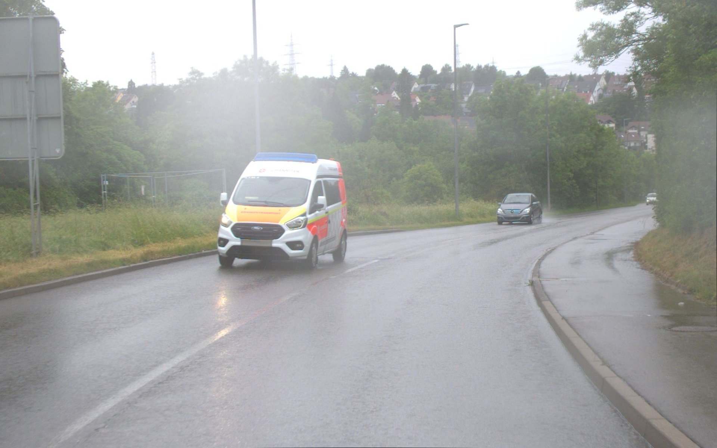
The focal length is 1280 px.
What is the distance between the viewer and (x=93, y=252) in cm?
2486

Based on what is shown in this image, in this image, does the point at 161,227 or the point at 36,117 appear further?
the point at 161,227

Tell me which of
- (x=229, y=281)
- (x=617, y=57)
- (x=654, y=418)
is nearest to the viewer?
(x=654, y=418)

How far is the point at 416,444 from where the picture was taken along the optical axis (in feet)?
26.4

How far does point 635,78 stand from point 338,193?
1364 cm

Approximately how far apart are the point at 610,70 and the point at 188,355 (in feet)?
89.6

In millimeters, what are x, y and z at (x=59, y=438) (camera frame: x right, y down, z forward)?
(-1874, 1379, 8099)

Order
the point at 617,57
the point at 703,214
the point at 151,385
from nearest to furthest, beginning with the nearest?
the point at 151,385, the point at 703,214, the point at 617,57

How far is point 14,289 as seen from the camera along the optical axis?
59.1ft

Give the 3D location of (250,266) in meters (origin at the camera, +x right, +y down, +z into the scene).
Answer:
(-2.16, 0.95, 26.03)

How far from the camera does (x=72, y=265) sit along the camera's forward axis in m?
21.2

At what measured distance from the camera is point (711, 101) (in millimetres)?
24707

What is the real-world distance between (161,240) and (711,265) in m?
12.9

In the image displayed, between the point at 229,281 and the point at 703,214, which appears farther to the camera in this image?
the point at 703,214

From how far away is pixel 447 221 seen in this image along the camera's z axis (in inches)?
2409

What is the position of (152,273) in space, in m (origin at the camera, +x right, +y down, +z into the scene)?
(-3.69, 0.97, 23.17)

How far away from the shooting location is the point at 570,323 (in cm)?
1515

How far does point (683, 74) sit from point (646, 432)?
23123mm

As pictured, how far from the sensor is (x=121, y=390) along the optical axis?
10.0 metres

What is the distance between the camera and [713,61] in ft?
77.6

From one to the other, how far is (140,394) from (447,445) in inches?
111

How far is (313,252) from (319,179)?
203 centimetres
